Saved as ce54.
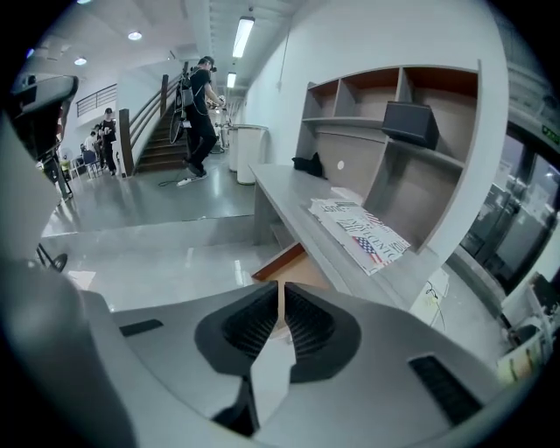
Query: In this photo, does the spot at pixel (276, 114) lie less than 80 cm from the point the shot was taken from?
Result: No
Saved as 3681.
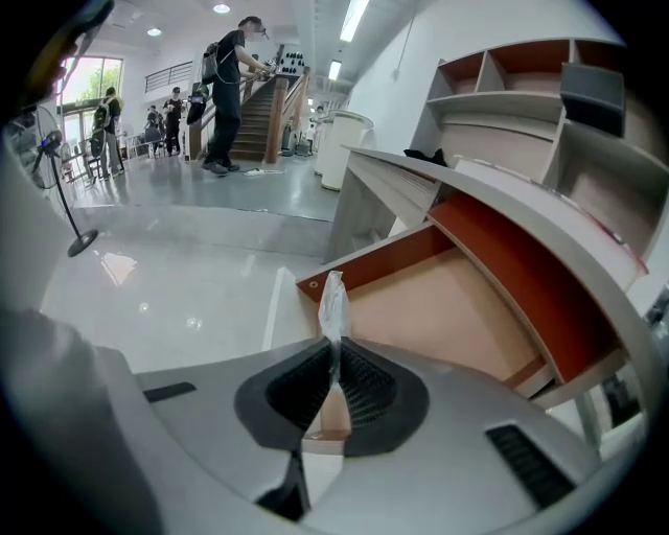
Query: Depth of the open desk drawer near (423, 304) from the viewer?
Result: 17.9 cm
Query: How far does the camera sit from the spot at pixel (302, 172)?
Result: 200.6 cm
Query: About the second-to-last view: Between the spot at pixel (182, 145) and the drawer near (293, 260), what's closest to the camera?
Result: The drawer near (293, 260)
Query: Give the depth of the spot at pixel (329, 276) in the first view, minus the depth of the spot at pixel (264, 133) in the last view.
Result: -208.9 cm
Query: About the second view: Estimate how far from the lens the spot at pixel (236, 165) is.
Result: 154.7 cm
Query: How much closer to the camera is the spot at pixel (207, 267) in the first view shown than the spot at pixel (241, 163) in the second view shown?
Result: 96.4 cm
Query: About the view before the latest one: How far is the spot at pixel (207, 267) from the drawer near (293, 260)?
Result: 87.4 cm
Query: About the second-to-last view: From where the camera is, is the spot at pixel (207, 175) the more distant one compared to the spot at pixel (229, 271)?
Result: Yes
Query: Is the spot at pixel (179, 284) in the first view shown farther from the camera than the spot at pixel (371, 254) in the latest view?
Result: Yes
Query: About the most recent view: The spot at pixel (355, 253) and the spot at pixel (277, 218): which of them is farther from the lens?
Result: The spot at pixel (277, 218)
